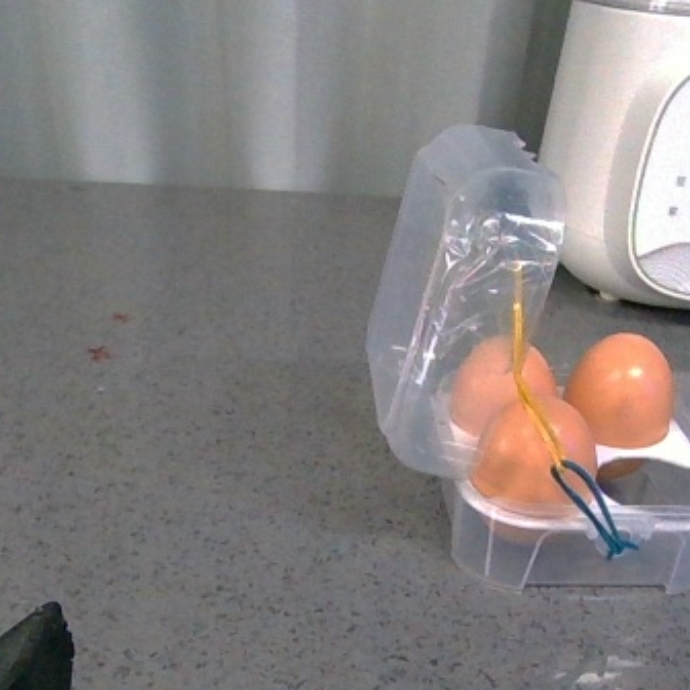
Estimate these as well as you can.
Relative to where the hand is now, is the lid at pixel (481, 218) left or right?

The answer is right.

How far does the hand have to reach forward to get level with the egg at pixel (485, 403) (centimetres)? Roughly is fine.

16 centimetres from the fingertips.

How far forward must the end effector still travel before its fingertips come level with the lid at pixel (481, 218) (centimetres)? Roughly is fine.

Approx. 14 centimetres.

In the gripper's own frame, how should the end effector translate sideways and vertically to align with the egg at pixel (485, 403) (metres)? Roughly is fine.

You'd move 0.04 metres to the right and 0.05 metres down.

